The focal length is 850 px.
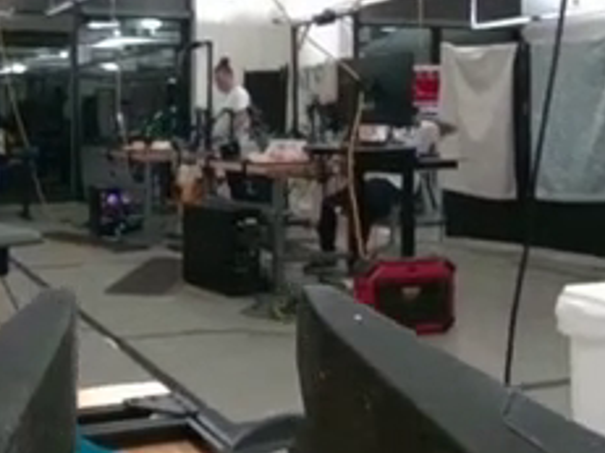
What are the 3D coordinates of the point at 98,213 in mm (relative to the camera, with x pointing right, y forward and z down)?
(-1384, 5619, -85)

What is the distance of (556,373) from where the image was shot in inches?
150.45

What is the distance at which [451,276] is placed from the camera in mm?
4453

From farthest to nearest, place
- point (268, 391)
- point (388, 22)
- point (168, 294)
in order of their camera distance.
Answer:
point (388, 22)
point (168, 294)
point (268, 391)

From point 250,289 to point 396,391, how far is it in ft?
15.797

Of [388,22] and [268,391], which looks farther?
[388,22]

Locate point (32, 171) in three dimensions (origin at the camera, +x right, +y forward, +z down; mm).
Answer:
(-1803, 5464, -363)

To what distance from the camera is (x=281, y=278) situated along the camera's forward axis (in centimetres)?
478.1

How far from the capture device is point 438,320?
4.463 metres

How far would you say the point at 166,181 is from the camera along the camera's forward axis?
18.881 feet

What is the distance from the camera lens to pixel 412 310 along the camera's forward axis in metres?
4.414

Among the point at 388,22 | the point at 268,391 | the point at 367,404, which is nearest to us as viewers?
the point at 367,404

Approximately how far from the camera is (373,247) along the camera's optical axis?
4.895 meters

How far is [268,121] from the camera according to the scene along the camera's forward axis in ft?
18.402

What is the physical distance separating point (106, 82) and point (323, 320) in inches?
224.57

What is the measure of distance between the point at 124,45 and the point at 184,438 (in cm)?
503.9

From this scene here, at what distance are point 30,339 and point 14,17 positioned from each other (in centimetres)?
576.1

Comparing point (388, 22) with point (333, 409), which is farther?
point (388, 22)

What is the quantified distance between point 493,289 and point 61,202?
2.742 m

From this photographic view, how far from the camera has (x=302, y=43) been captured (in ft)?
18.154

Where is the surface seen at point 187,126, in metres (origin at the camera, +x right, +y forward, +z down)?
(-0.780, 5.651, -0.668)

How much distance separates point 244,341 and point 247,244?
3.145 feet
